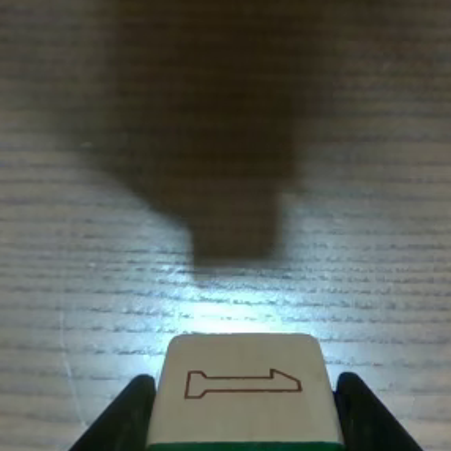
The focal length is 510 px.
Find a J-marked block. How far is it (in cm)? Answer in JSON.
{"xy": [243, 434], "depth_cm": 7.4}
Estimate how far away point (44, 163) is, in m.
0.12
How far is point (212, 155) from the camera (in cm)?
12.5
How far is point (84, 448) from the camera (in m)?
0.07
